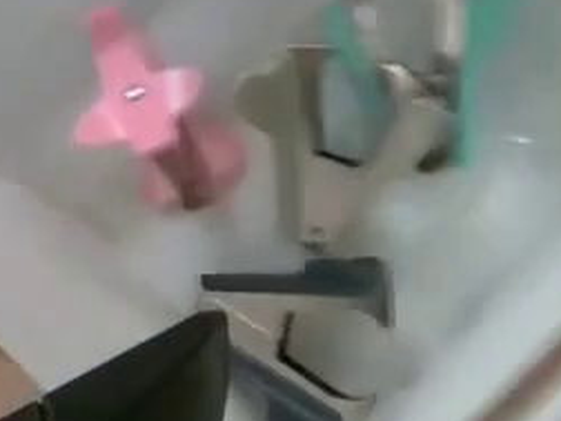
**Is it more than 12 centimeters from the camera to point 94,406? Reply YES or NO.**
NO

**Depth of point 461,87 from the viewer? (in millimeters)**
188 millimeters

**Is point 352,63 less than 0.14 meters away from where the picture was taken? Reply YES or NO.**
NO

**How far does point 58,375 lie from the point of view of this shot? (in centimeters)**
13.5 centimeters

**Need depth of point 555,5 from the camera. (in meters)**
0.164 meters

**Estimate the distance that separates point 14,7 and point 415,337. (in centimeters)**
14.3 centimeters

